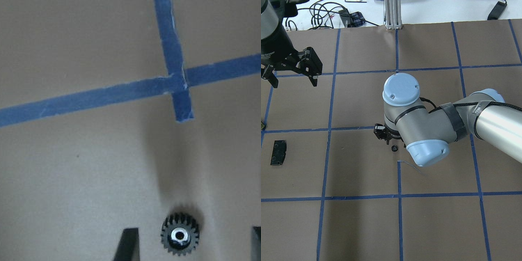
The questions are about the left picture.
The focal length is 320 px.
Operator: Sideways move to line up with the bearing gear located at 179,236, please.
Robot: left by 0.7 cm
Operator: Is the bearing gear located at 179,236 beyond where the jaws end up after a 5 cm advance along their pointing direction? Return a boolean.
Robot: false
